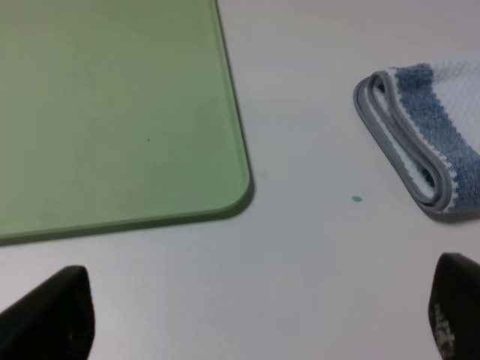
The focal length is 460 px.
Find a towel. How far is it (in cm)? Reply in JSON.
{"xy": [418, 110], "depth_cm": 41.9}
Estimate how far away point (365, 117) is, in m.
0.431
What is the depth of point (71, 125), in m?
0.421
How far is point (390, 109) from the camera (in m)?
0.419
